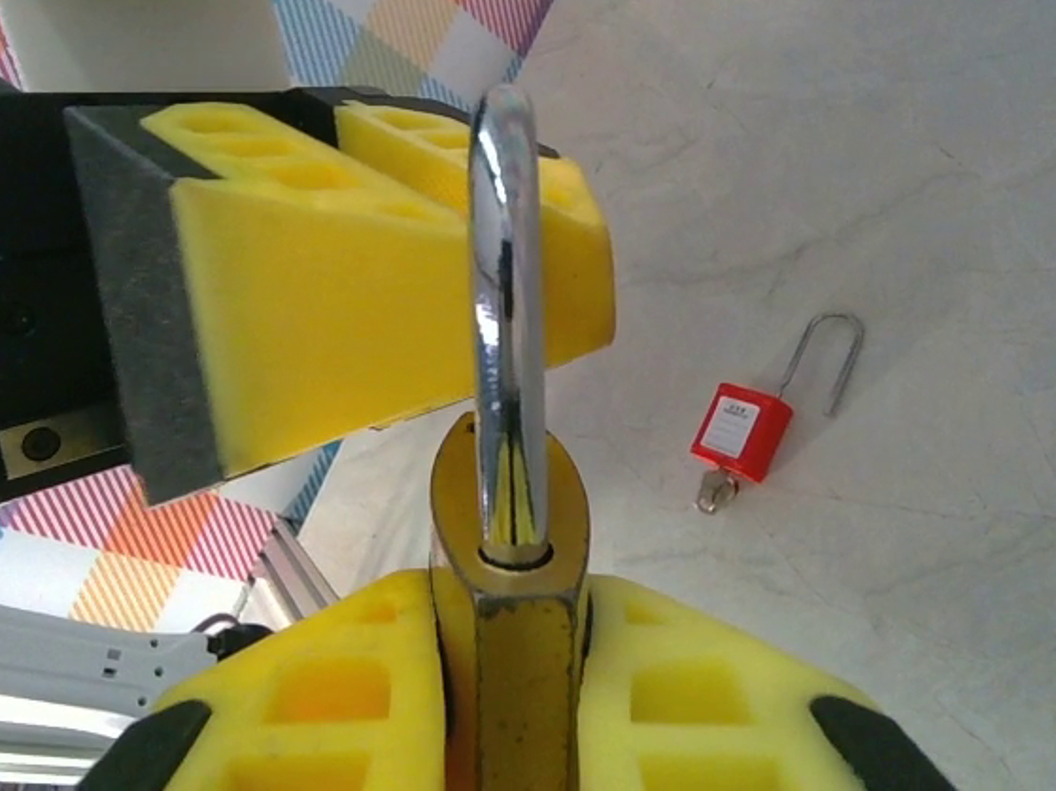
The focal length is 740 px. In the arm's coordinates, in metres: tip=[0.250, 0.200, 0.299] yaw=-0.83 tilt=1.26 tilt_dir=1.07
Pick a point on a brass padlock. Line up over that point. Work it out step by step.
Brass padlock: pixel (510, 546)
Going straight down, the gripper lands: right of the picture
Gap right in the picture ≈ 0.019 m (measured in the arm's xy plane; from this camera angle, the point appears left of the landing spot)
Gap up in the picture ≈ -0.001 m
Picture right, in the arm's axes = (cos(yaw), sin(yaw)) = (cos(-0.83), sin(-0.83)) = (0.675, -0.738)
Picture up, in the arm's axes = (-sin(yaw), cos(yaw)) = (0.738, 0.675)
Move = gap right * picture right + gap up * picture up = 0.019 * (0.675, -0.738) + (-0.001) * (0.738, 0.675) = (0.012, -0.015) m
New position = tip + move = (0.250, 0.200) + (0.012, -0.015) = (0.262, 0.185) m
Length of the move = sqrt(0.012^2 + (-0.015)^2) = 0.019 m
Lined up to begin with (within 0.02 m)? 0.019 < 0.02, so yes
